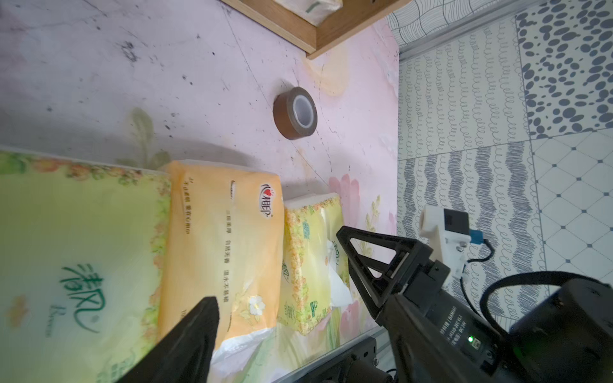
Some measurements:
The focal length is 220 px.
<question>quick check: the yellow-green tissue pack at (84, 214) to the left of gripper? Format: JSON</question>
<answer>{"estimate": true}</answer>
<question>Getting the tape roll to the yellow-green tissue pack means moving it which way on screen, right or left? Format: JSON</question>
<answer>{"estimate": "left"}</answer>
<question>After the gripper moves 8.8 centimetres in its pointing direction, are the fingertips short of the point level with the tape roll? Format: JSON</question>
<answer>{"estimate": true}</answer>
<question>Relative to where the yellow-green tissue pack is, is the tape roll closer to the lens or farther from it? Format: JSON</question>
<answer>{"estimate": "farther"}</answer>
